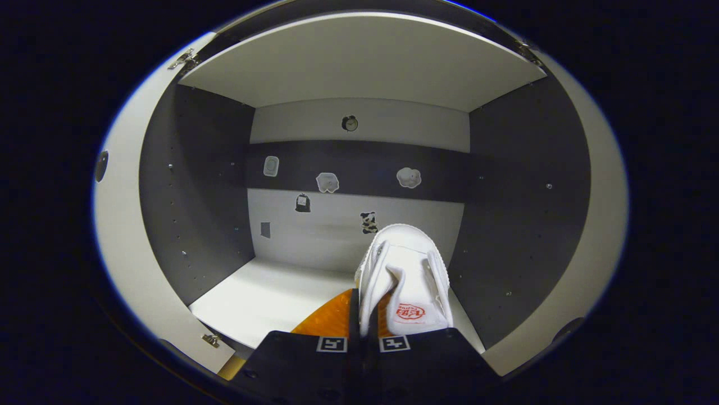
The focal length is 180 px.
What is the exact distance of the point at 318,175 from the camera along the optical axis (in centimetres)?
35.0

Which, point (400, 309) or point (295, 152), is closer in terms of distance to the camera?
point (400, 309)

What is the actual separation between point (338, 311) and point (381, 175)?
28.8 centimetres

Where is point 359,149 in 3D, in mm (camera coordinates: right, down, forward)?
(-2, -126, 332)

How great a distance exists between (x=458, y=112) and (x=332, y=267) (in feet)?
1.61

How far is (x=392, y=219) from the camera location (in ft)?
1.17

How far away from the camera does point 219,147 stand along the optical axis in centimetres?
25.0

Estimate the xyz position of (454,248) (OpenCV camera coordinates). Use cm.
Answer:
(21.4, 10.7, 35.5)

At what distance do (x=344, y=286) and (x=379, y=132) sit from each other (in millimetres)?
362

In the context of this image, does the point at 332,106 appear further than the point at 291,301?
Yes

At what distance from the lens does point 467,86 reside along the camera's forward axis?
18.3cm

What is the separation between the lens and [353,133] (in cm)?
32.5

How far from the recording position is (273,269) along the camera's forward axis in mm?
373

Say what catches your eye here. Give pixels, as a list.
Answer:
- white shoe [405, 278]

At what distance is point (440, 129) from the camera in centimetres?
30.5

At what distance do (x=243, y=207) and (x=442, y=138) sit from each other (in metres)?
0.47

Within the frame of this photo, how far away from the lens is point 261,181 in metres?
0.36

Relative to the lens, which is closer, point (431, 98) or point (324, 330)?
point (324, 330)
